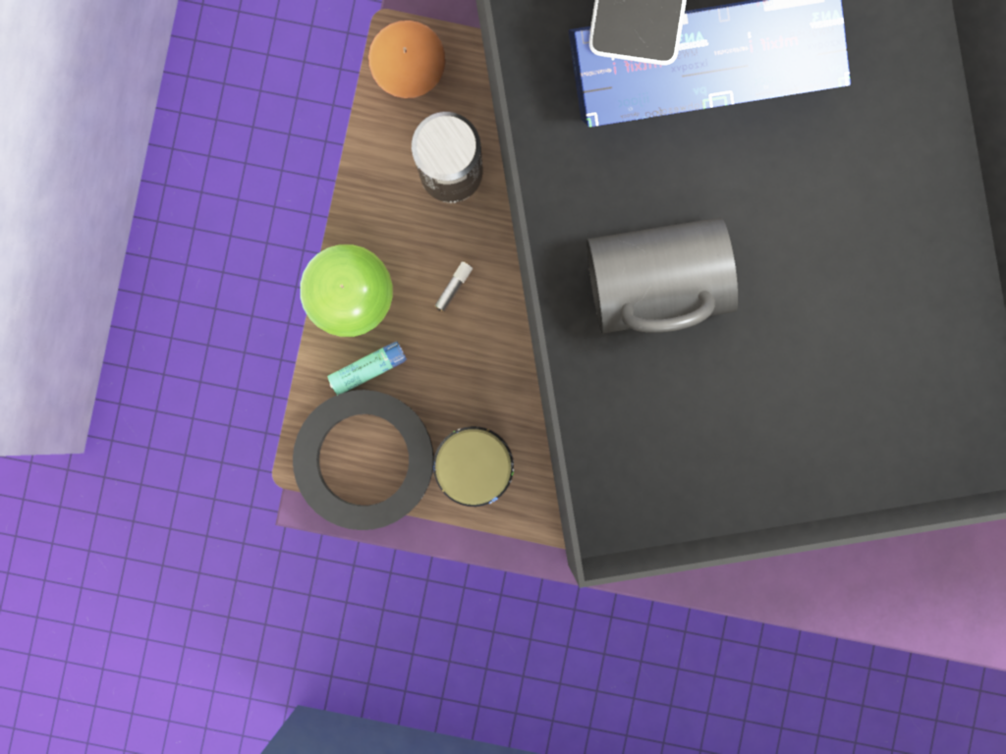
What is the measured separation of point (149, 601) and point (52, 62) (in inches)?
28.75

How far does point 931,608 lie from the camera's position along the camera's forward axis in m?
1.451

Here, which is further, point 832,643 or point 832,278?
point 832,643

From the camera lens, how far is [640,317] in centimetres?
139.6

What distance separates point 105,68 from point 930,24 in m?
0.902

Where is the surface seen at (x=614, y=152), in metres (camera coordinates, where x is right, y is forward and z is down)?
(0.094, 1.461, -0.189)

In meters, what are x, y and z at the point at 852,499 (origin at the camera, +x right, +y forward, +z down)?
(0.291, 1.451, 0.102)

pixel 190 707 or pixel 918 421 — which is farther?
pixel 190 707

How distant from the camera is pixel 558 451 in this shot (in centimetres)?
123.5

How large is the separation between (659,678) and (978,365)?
80.5 cm

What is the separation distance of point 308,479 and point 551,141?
348 millimetres

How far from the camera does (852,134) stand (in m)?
1.462

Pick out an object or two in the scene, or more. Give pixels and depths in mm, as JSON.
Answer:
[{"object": "mug", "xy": [662, 277], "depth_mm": 1380}]

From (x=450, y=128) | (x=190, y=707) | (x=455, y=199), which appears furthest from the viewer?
(x=190, y=707)

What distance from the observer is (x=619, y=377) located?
1455 millimetres

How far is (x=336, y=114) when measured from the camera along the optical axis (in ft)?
7.084

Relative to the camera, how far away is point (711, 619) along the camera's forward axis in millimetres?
2137

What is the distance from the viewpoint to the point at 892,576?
145.2 centimetres
